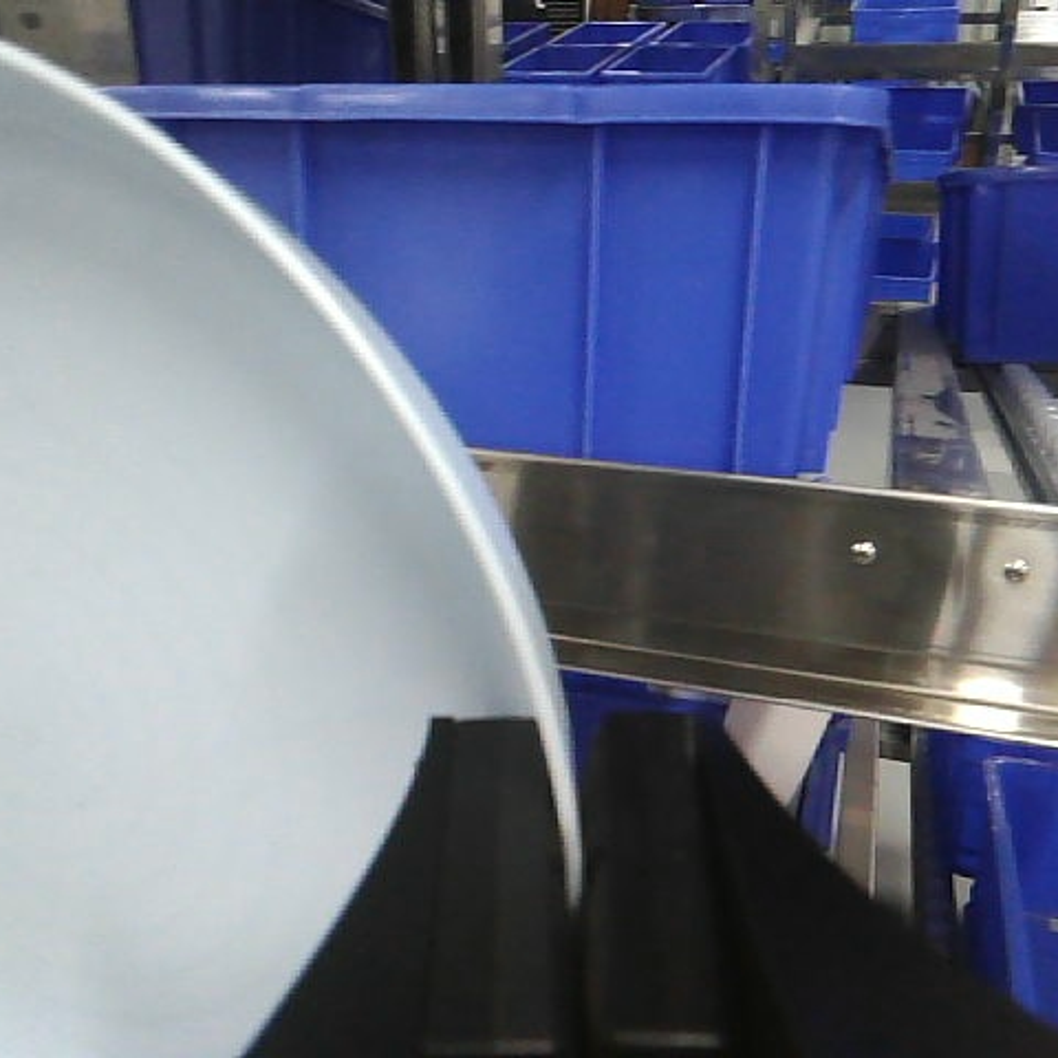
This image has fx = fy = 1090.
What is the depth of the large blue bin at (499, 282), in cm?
44.0
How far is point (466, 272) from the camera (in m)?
0.45
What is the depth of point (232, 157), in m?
0.47
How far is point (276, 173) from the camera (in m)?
0.47
